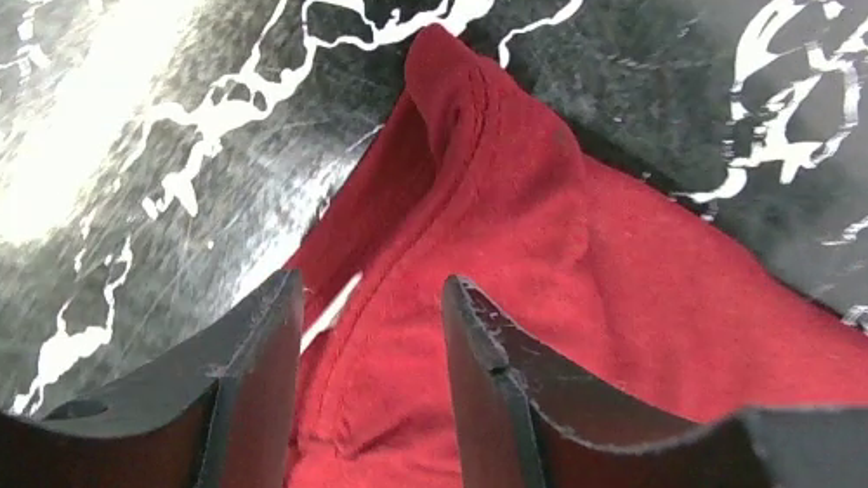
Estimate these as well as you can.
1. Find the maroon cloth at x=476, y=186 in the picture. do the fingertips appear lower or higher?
lower
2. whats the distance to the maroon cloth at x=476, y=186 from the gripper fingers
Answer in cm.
4.8 centimeters
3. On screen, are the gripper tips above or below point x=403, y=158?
below
